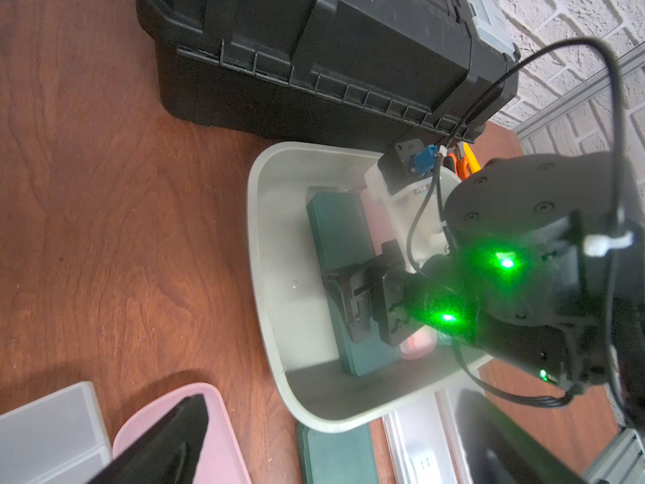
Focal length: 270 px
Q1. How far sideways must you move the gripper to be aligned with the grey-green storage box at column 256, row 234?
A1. 6.6 cm left

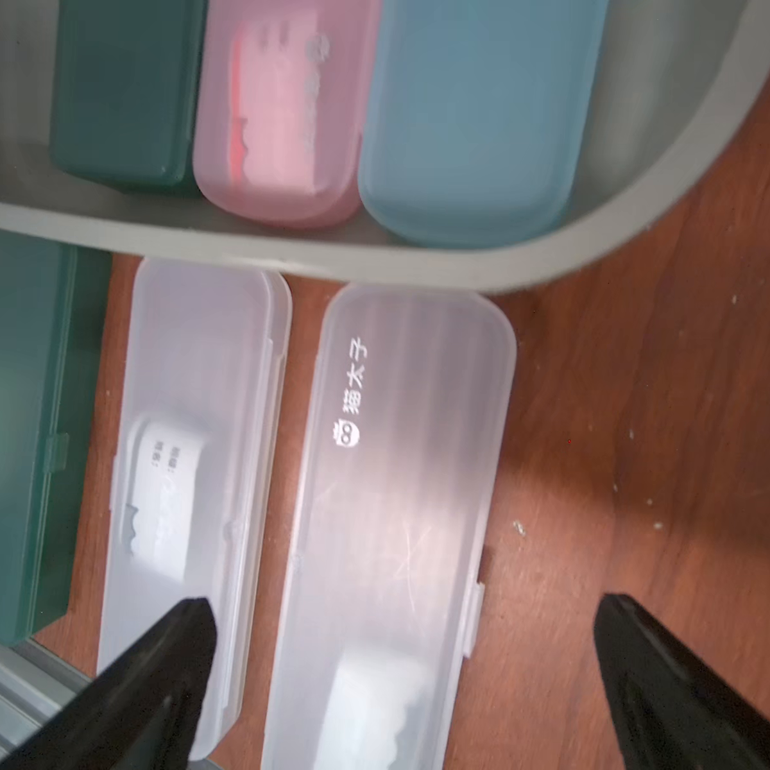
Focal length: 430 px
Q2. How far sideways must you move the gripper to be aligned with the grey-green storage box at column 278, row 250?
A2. 3.7 cm left

